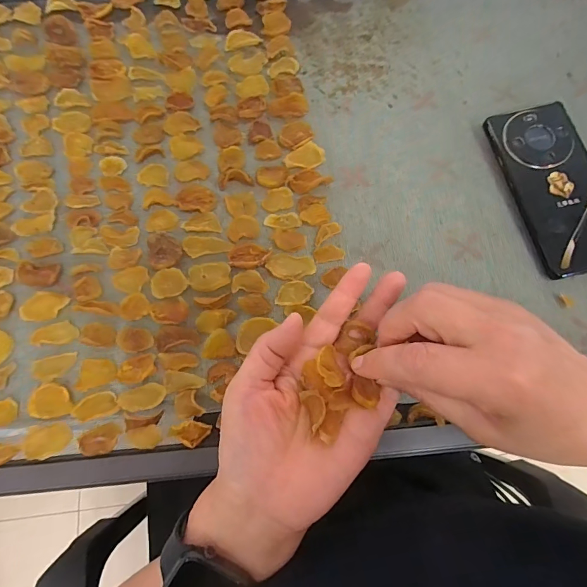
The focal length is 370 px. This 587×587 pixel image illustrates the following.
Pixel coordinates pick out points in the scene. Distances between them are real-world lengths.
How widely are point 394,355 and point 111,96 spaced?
37.1 centimetres

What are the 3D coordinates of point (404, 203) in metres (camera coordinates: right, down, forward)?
(0.104, -0.084, 0.348)

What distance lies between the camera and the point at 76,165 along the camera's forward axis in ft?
1.147

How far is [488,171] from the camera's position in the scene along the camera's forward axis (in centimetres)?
35.0

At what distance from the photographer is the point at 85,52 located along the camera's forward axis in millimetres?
374

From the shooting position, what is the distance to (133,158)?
1.165 ft

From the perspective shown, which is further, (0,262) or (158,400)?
(0,262)

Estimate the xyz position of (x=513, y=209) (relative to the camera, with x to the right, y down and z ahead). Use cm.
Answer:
(19.9, -7.6, 33.6)

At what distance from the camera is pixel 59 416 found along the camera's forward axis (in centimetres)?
27.9

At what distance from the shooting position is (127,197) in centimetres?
34.0

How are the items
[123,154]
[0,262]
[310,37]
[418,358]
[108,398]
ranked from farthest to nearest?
[310,37] > [123,154] > [0,262] > [108,398] > [418,358]

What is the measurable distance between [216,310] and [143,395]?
0.279ft

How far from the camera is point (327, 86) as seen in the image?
1.277 feet

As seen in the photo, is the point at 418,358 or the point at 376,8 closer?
the point at 418,358

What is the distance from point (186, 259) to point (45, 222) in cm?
13.1

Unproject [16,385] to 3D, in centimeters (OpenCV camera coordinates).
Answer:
(-21.5, 7.1, 28.9)

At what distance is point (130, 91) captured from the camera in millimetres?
371

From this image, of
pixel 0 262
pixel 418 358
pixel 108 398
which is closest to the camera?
pixel 418 358

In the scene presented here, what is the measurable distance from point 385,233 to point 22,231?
32.2cm

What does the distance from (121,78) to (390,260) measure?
32.1 centimetres

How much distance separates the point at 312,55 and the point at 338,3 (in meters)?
0.081

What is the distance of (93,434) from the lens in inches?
10.81
